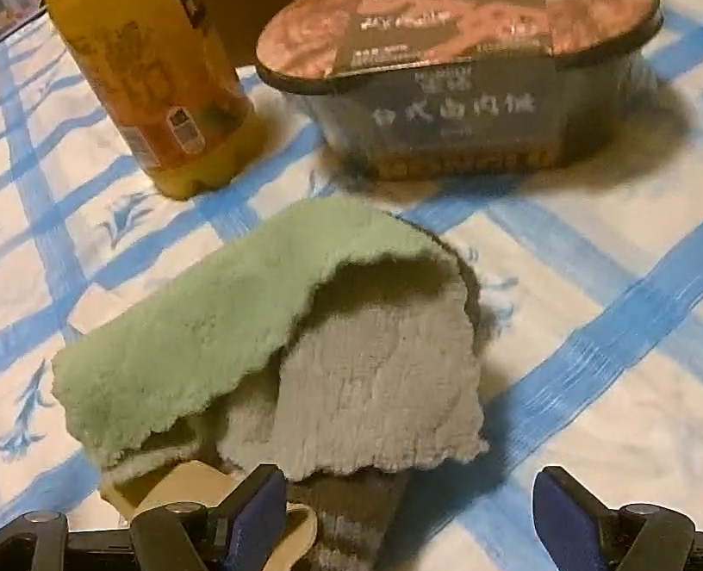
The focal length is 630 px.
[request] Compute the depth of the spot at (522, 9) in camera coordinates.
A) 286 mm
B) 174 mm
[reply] A)
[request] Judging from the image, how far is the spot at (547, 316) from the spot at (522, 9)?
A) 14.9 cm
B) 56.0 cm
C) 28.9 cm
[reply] A)
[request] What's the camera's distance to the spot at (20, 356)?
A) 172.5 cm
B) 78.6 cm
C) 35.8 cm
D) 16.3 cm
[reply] C)
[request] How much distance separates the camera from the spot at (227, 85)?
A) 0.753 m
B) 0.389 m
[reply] B)
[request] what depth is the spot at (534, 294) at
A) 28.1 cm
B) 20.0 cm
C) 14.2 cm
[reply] A)
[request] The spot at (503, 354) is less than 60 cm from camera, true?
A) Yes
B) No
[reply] A)
